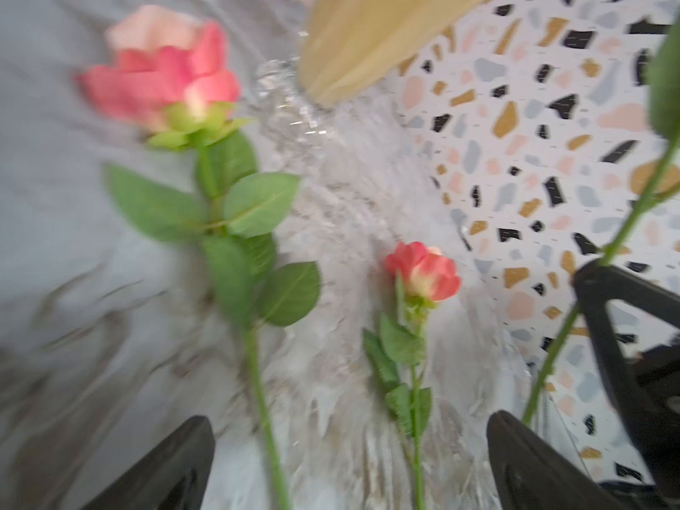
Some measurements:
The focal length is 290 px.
Ranking point 398,278 and point 605,229 by distance from the camera, which comes out farther?
=> Point 605,229
Ranking point 168,256 and point 597,125 by distance from the camera, which comes out farther?
=> Point 597,125
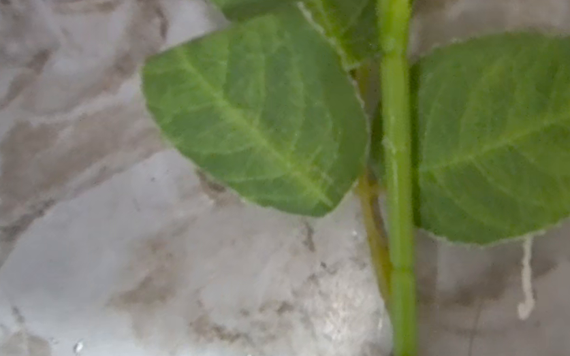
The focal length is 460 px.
Ranking point 24,159 and point 247,94 by distance from the camera, which comes out farther?
=> Point 24,159
Ranking point 465,156 and point 69,212 by distance from the camera, which comes out farther?
=> Point 69,212
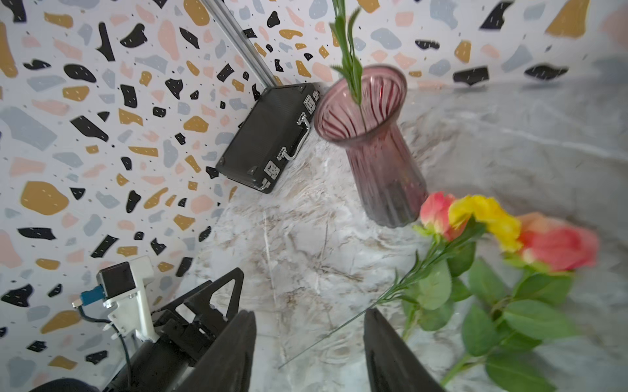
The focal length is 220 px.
Ranking point 229,207 and point 389,13 by distance from the camera, which comes out farther?
=> Point 229,207
Ranking point 224,74 and point 147,129 by distance from the camera, which comes out farther?
=> Point 224,74
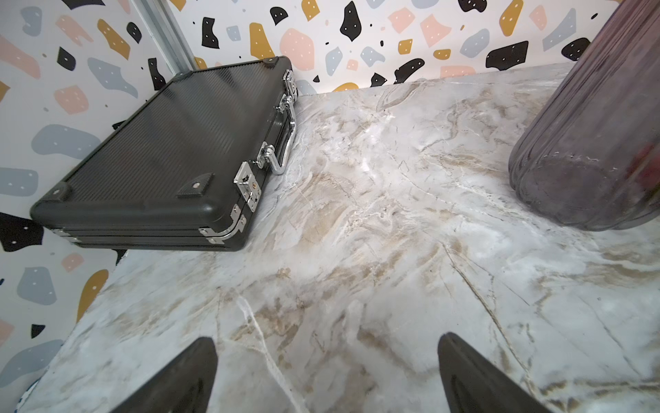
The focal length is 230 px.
Ranking point 549,75 and point 111,336 by distance from the camera, which comes out farther?
=> Point 549,75
Ranking point 453,176 and point 529,139 by distance from the camera, which comes out farther?
=> Point 453,176
